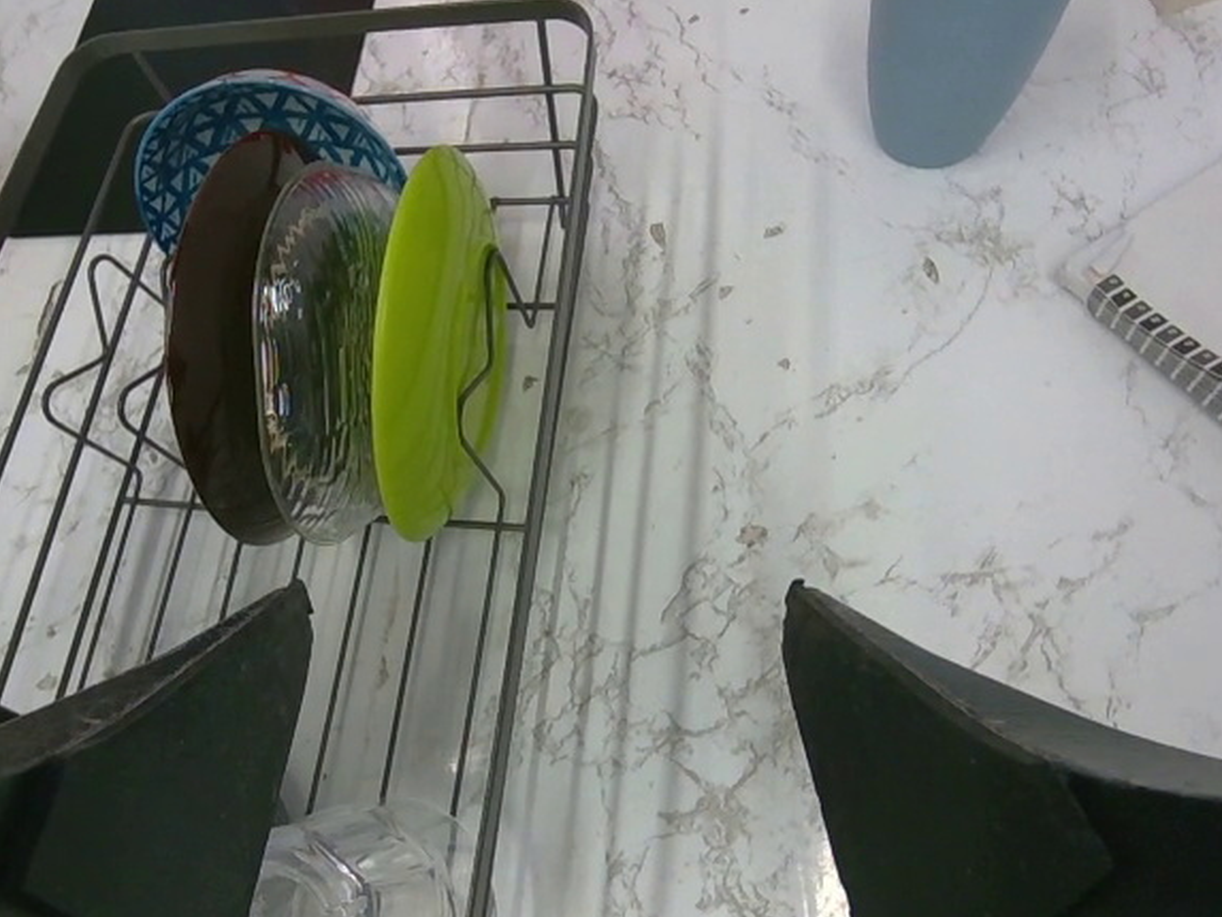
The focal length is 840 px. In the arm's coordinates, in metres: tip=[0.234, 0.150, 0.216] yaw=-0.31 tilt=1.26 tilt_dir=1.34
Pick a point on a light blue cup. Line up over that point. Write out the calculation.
Light blue cup: at (958, 43)
Going straight down, the gripper lands at: (661, 729)
Offset right in the image ≈ 0.137 m
Offset up in the image ≈ 0.243 m
Image right, in the arm's axes = (cos(yaw), sin(yaw)) = (cos(-0.31), sin(-0.31)) = (0.952, -0.305)
Image up, in the arm's axes = (-sin(yaw), cos(yaw)) = (0.305, 0.952)
Move = offset right * image right + offset up * image up = 0.137 * (0.952, -0.305) + 0.243 * (0.305, 0.952) = (0.205, 0.190) m
Target = tip + move = (0.234, 0.150) + (0.205, 0.190) = (0.439, 0.340) m
Distance to move = sqrt(0.205^2 + 0.190^2) = 0.280 m
Already lined up (within 0.02 m)? 0.280 >= 0.02, so no
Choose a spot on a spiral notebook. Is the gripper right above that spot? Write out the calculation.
Spiral notebook: at (1159, 278)
Going straight down, the gripper lands at: (661, 729)
Offset right in the image ≈ 0.219 m
Offset up in the image ≈ 0.174 m
Image right, in the arm's axes = (cos(yaw), sin(yaw)) = (cos(-0.31), sin(-0.31)) = (0.952, -0.305)
Image up, in the arm's axes = (-sin(yaw), cos(yaw)) = (0.305, 0.952)
Move = offset right * image right + offset up * image up = 0.219 * (0.952, -0.305) + 0.174 * (0.305, 0.952) = (0.262, 0.099) m
Target = tip + move = (0.234, 0.150) + (0.262, 0.099) = (0.496, 0.249) m
Distance to move = sqrt(0.262^2 + 0.099^2) = 0.280 m
Lined up (within 0.02 m)? 0.280 >= 0.02, so no
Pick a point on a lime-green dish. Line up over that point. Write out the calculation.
Lime-green dish: at (438, 278)
Going straight down, the gripper lands at: (661, 729)
Offset right in the image ≈ -0.051 m
Offset up in the image ≈ 0.131 m
Image right, in the arm's axes = (cos(yaw), sin(yaw)) = (cos(-0.31), sin(-0.31)) = (0.952, -0.305)
Image up, in the arm's axes = (-sin(yaw), cos(yaw)) = (0.305, 0.952)
Move = offset right * image right + offset up * image up = -0.051 * (0.952, -0.305) + 0.131 * (0.305, 0.952) = (-0.009, 0.140) m
Target = tip + move = (0.234, 0.150) + (-0.009, 0.140) = (0.225, 0.290) m
Distance to move = sqrt((-0.009)^2 + 0.140^2) = 0.140 m
Already lined up (within 0.02 m)? 0.140 >= 0.02, so no
